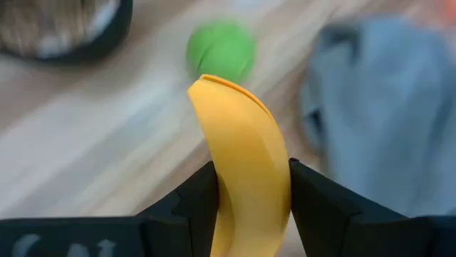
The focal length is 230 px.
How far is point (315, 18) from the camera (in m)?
0.228
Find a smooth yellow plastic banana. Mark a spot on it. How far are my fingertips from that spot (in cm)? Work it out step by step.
Where the fingertips would meet: at (251, 171), depth: about 11.0 cm
Smooth yellow plastic banana: at (244, 139), depth: about 7.8 cm
Ahead = object depth - fingertip depth = 7.8 - 11.0 = -3.2 cm
Right of the fingertips: about -0.5 cm
Down from the fingertips: about -1.6 cm
Straight-line distance = sqrt(ahead^2 + right^2 + down^2) = sqrt((-3.2)^2 + (-0.5)^2 + (-1.6)^2) = 3.6 cm
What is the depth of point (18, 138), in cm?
16.3
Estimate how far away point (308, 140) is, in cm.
20.1
